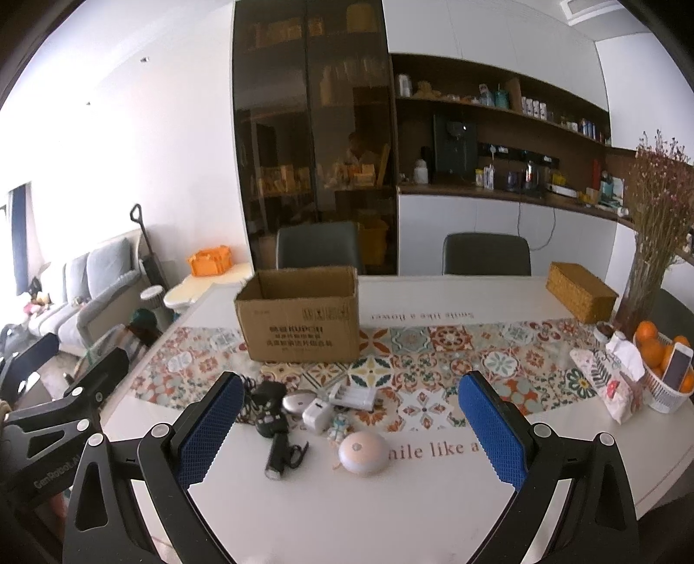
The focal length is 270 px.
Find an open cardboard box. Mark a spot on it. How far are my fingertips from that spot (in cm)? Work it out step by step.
Where the fingertips would meet: at (353, 372), depth ≈ 12.9 cm
Open cardboard box: at (299, 317), depth ≈ 47.3 cm
Forward = object depth − fingertip depth = 47.3 − 12.9 = 34.4 cm
Right of the fingertips ≈ -9.3 cm
Down from the fingertips ≈ -0.3 cm
Total distance = √(forward² + right² + down²) = √(34.4² + (-9.3)² + (-0.3)²) = 35.6 cm
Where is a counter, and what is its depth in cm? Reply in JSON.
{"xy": [434, 512], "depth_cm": 25.3}
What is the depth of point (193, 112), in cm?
134.5
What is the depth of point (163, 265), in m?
1.911
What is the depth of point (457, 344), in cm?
56.0
